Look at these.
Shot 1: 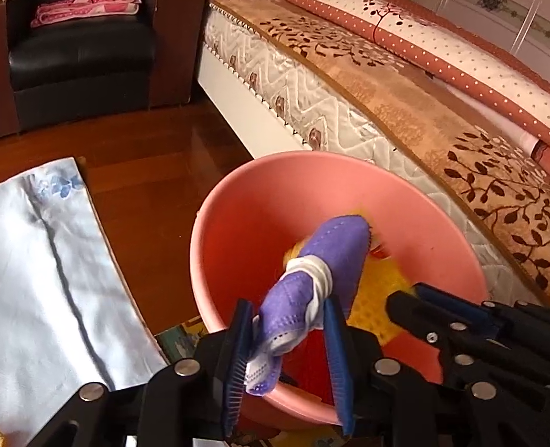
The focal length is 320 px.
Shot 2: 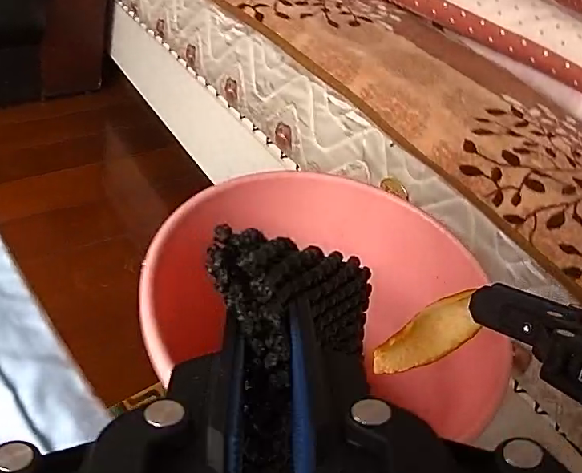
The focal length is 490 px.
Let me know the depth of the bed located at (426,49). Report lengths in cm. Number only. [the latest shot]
69.0
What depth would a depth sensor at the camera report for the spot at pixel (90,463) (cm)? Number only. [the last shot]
6.7
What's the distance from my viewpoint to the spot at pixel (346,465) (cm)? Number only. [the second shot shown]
7.5
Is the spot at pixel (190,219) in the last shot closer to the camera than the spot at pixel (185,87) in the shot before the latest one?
Yes.
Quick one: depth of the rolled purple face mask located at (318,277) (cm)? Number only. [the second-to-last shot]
12.3
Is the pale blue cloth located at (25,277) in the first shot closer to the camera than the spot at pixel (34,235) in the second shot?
Yes.
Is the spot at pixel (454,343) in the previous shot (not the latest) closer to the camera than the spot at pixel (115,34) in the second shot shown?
Yes.
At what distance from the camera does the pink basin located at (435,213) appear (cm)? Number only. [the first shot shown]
26.6
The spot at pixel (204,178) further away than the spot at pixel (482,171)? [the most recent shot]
Yes.
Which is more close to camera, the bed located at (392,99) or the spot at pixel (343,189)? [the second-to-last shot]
spot at pixel (343,189)
